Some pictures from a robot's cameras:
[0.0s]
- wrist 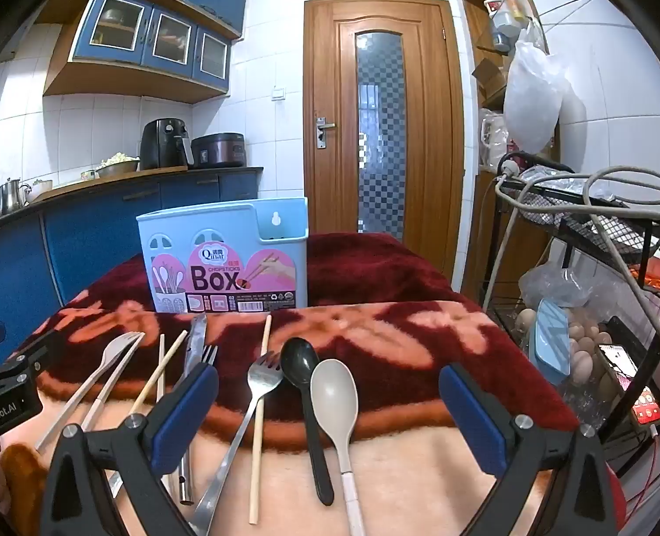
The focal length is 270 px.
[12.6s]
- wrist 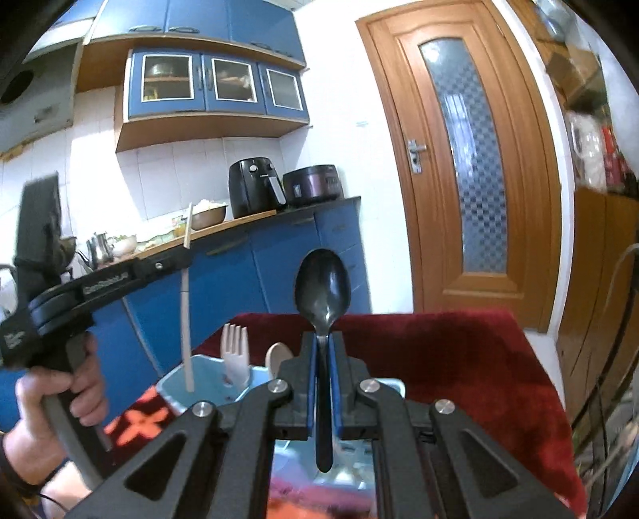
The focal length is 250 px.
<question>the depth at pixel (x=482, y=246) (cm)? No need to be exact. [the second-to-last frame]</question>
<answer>Approximately 103 cm</answer>
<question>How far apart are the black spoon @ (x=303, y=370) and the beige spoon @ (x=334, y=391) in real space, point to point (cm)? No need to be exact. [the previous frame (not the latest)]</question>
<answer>Approximately 3 cm</answer>
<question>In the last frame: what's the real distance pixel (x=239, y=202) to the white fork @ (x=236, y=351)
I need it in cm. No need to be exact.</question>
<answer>Approximately 103 cm</answer>
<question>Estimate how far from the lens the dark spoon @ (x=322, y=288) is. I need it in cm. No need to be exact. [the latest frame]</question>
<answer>Approximately 13 cm</answer>
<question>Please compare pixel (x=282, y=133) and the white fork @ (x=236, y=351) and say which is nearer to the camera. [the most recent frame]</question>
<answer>The white fork @ (x=236, y=351)</answer>
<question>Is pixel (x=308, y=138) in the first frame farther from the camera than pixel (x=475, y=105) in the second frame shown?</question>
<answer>Yes</answer>
